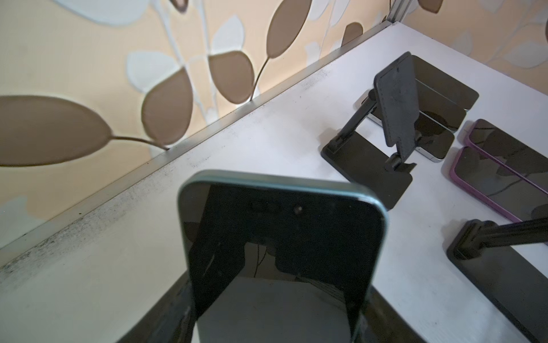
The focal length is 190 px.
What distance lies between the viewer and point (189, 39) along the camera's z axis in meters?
0.214

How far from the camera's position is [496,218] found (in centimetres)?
25.3

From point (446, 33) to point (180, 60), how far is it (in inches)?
26.17

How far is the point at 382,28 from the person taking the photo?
505 millimetres

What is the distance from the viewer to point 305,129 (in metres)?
0.303

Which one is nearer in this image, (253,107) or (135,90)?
(135,90)

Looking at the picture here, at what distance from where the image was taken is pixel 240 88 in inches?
12.40

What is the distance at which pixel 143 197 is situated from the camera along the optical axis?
9.11 inches

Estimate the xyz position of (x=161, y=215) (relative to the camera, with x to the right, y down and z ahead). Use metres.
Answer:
(-0.131, 0.049, 0.223)

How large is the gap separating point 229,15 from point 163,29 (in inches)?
3.15

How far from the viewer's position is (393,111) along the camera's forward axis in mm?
185

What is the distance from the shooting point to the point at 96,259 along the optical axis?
0.197 meters

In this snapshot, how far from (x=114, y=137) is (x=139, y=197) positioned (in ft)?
0.234

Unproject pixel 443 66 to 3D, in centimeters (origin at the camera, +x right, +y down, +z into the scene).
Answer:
(37.3, -21.4, 41.9)

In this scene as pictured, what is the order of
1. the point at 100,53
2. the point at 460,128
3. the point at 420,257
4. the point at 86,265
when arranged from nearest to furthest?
the point at 100,53
the point at 86,265
the point at 420,257
the point at 460,128

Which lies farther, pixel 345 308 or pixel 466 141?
pixel 466 141

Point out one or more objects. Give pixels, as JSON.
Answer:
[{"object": "phone", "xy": [282, 237]}]

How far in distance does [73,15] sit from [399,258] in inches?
14.54
